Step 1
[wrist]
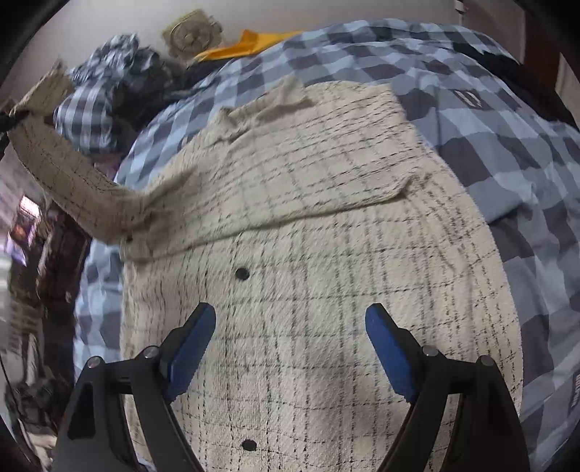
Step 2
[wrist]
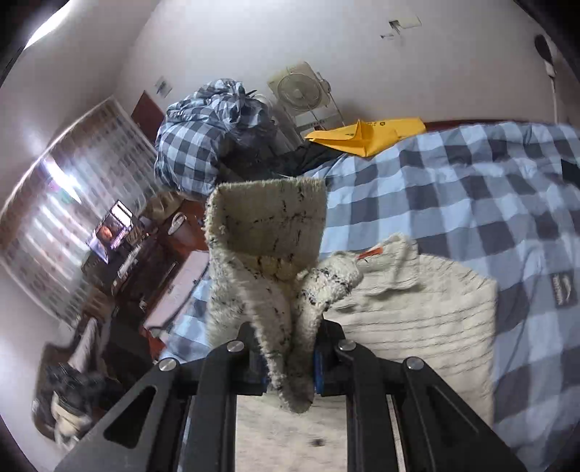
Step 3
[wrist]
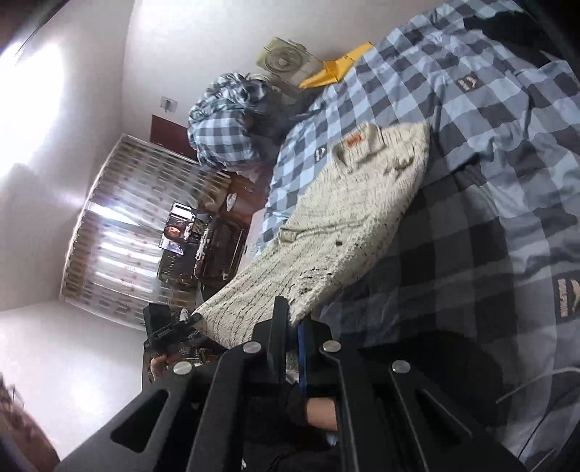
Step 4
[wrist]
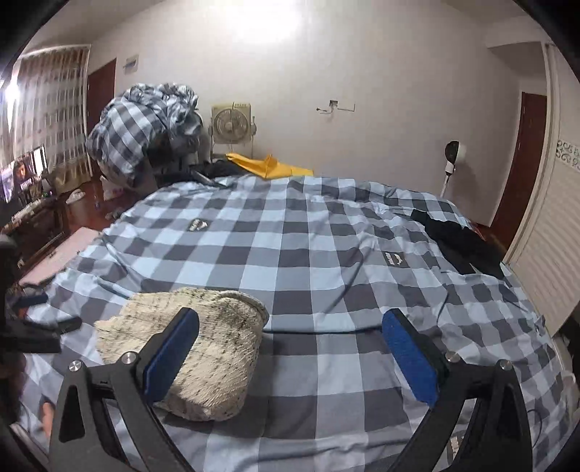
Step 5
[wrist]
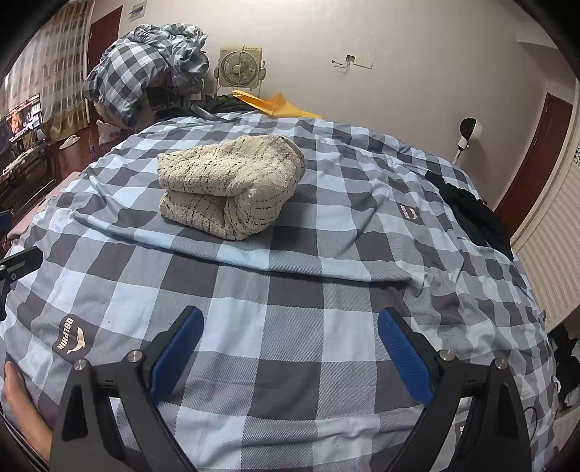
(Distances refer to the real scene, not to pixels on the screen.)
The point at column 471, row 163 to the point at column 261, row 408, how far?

2.806m

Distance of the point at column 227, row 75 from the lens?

1.433m

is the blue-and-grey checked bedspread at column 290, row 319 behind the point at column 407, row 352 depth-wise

Yes

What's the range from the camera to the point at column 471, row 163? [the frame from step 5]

1.738m

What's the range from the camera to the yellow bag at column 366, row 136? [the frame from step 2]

0.705m

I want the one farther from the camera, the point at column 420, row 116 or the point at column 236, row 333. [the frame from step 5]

The point at column 420, row 116

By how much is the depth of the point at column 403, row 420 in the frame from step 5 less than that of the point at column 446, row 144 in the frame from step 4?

1.631m

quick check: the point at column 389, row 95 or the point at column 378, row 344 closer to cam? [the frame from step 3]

The point at column 378, row 344

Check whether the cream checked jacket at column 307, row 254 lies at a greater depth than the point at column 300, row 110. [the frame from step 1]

No

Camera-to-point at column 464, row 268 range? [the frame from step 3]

0.218m

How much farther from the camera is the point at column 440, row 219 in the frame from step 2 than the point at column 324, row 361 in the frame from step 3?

0.349m

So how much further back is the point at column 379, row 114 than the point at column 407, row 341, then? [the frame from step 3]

0.185m

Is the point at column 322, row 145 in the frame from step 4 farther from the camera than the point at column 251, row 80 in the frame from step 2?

Yes

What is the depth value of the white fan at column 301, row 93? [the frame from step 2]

1.421m

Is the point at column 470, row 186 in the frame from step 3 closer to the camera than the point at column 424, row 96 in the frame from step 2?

Yes

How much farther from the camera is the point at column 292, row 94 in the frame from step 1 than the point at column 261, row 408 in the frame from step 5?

0.128m

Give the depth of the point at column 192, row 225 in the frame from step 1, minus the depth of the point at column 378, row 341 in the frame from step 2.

-0.056m

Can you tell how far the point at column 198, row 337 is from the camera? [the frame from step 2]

0.575m

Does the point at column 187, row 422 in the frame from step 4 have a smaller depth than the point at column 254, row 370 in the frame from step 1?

No

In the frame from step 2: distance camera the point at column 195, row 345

0.554m

